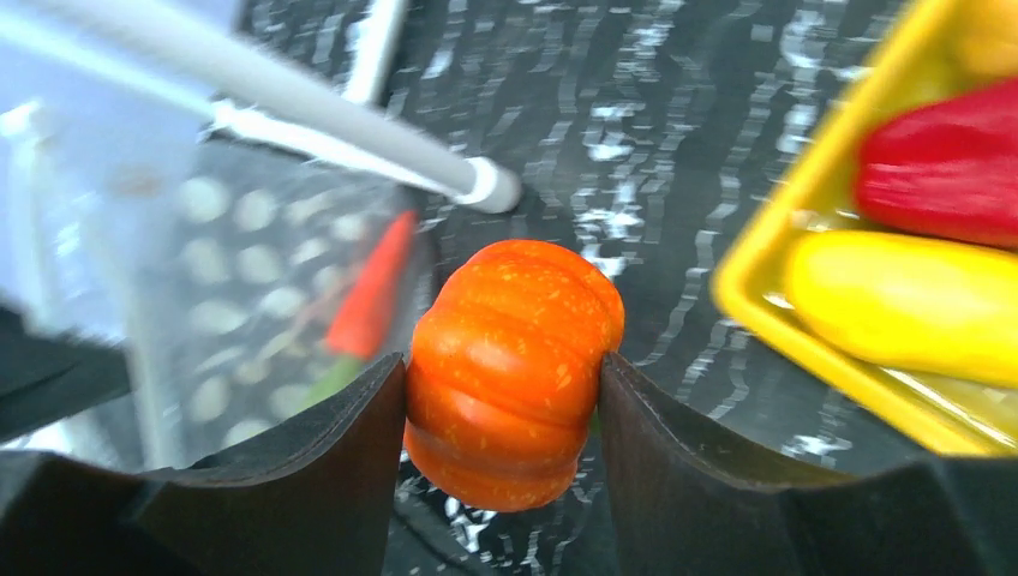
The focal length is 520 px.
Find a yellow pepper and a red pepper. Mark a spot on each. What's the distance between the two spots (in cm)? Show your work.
Yellow pepper: pixel (906, 299), depth ≈ 22.4 cm
Red pepper: pixel (938, 159), depth ≈ 21.8 cm
Gap across the image ≈ 6.0 cm
Depth gap = 22.4 - 21.8 = 0.6 cm
Straight-line distance = √(gap across the image² + depth gap²) = √(6.0² + 0.6²) = 6.0 cm
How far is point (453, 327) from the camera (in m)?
0.13
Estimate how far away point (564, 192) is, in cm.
38.3
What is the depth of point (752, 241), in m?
0.25
